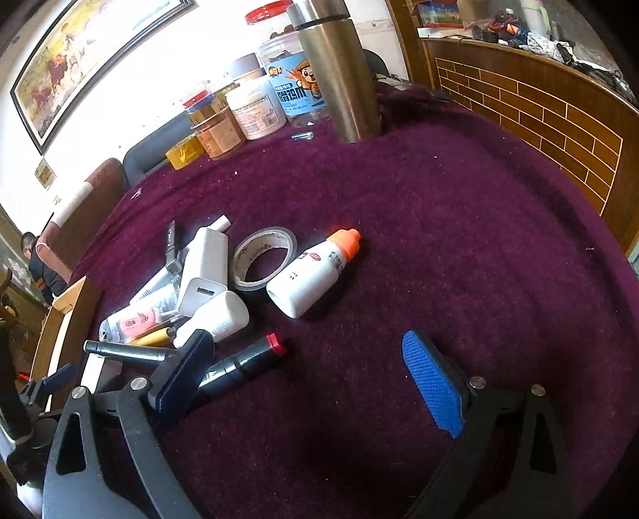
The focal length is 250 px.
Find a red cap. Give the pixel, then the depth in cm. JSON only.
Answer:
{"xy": [275, 344], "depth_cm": 12.9}

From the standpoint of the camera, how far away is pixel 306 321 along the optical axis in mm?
146

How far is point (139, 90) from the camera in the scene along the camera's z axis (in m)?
1.07

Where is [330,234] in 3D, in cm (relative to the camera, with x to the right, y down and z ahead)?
(1.8, -2.1, 18.6)

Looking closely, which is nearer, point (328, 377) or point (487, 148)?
point (328, 377)

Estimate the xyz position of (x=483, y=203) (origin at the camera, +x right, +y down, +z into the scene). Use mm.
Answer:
(137, -46, 151)

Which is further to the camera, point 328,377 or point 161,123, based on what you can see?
point 161,123

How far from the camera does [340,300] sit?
148 millimetres

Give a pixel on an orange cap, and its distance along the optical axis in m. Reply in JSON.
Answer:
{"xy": [346, 243], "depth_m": 0.151}

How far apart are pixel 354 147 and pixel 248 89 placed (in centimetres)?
24.2

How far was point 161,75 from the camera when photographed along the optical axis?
1052 mm

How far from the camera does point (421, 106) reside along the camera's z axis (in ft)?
0.79

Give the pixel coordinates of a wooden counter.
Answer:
[539,103]

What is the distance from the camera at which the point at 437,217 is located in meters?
0.16

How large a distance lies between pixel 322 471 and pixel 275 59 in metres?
0.45

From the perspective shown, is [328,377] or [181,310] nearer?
[328,377]

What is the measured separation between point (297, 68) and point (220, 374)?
38.2 centimetres

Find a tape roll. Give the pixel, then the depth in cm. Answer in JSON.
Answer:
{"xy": [262, 257], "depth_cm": 19.5}

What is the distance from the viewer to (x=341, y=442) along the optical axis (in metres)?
0.10

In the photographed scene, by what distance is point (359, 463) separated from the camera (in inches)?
3.34

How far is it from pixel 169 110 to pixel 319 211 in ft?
5.67
